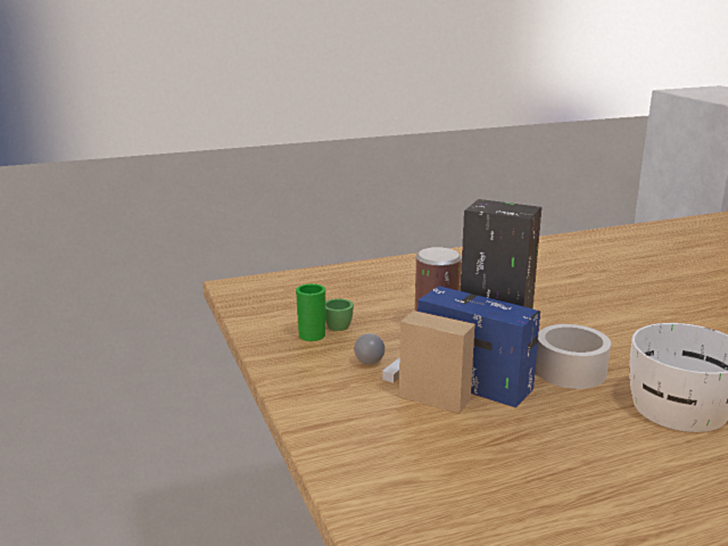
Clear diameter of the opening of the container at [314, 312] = 0.034m
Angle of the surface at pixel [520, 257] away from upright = 0 deg
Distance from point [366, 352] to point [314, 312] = 0.115m
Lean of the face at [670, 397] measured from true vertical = 6 deg
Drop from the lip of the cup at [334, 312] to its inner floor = 0.034m
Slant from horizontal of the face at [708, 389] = 88 deg
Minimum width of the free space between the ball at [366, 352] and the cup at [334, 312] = 0.081m
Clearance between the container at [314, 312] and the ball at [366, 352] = 0.078m
